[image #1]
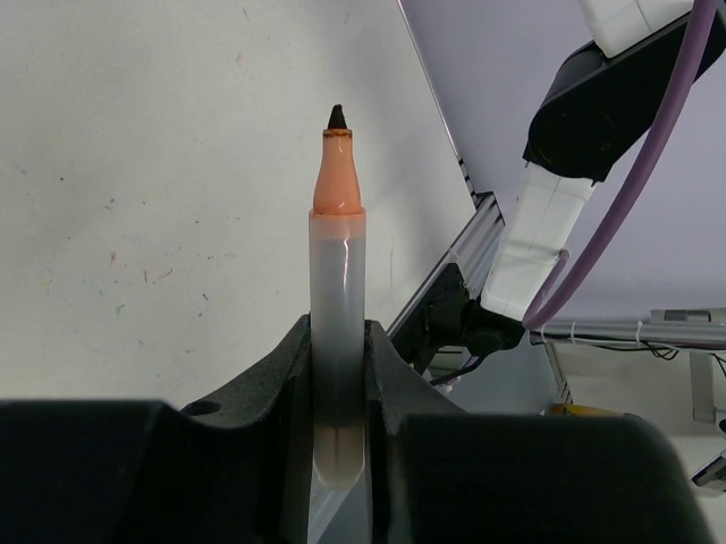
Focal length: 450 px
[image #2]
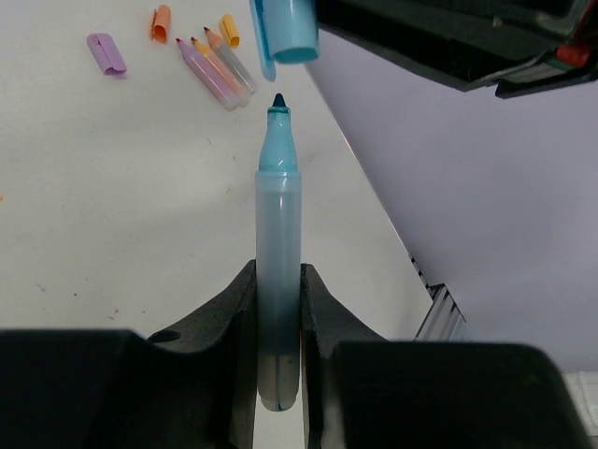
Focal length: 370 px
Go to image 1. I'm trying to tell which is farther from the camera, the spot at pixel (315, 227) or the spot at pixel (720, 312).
the spot at pixel (720, 312)

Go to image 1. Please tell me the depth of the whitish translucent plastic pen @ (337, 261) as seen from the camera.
10.8 cm

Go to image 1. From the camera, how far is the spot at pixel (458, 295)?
66.2 cm

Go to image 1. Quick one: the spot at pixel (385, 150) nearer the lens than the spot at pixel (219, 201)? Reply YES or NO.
NO

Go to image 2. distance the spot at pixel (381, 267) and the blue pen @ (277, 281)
51.0 cm

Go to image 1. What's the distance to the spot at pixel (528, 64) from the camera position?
61.4 cm

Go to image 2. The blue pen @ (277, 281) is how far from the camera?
11.2 cm

